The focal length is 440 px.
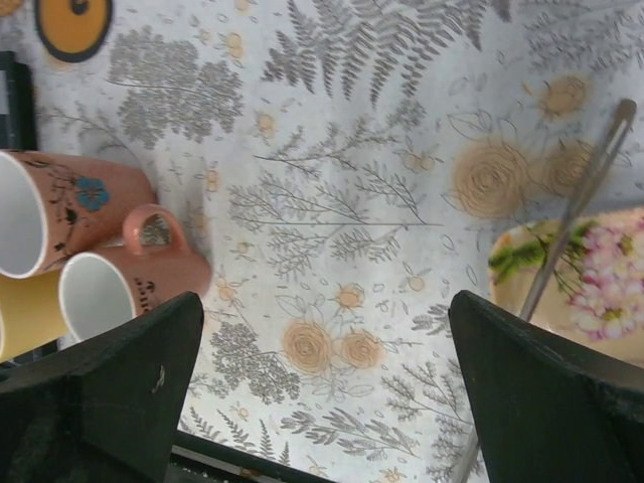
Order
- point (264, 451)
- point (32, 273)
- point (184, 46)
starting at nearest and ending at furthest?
point (32, 273) → point (184, 46) → point (264, 451)

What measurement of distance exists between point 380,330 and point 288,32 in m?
0.207

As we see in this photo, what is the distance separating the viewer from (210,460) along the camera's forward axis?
1.282 ft

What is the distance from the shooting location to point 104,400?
86 millimetres

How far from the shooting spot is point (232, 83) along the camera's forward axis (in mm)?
308

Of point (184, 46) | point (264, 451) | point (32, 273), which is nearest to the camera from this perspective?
point (32, 273)

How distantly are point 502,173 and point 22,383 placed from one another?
24.0 cm

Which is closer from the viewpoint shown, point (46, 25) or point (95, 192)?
point (95, 192)

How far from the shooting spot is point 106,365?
86 mm

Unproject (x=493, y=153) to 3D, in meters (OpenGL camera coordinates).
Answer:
(0.098, 0.050, -0.247)

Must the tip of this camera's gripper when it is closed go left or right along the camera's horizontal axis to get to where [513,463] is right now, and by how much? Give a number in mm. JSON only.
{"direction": "right", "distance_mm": 42}

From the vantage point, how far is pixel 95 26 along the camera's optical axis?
0.350 m

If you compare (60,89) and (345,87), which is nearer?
(345,87)

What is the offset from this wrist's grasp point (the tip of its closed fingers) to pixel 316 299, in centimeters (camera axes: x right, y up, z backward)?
(-0.5, -2.1, -16.2)

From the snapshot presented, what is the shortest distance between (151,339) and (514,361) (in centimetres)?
8.6

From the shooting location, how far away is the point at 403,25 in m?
0.255

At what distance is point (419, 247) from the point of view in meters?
0.274

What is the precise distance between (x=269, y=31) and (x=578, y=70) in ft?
0.617

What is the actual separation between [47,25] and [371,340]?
1.224 ft

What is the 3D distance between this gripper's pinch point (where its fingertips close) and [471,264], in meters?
0.145

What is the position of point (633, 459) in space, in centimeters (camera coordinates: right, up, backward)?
(4.4, -3.1, -6.0)

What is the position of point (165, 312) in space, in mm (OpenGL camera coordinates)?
(-43, -20, -120)

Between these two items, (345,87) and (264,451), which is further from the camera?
(264,451)

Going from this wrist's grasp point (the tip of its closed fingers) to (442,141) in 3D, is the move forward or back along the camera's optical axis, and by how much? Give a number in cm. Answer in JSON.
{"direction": "forward", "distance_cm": 10.8}

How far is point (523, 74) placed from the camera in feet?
0.766

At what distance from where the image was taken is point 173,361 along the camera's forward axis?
0.398ft

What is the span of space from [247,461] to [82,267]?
21.5 centimetres
